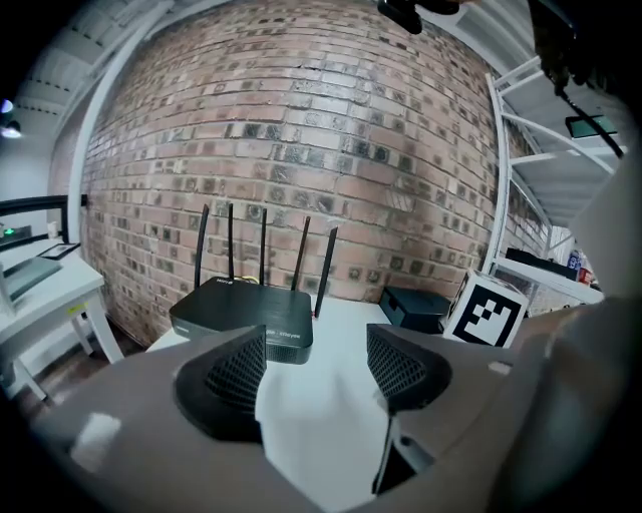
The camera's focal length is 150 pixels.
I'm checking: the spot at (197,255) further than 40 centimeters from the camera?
No.
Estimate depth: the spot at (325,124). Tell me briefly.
That's 35.0 centimeters.
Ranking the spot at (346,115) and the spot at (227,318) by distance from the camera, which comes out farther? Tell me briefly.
The spot at (346,115) is farther.
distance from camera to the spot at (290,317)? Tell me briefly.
Estimated at 26.2 centimeters.
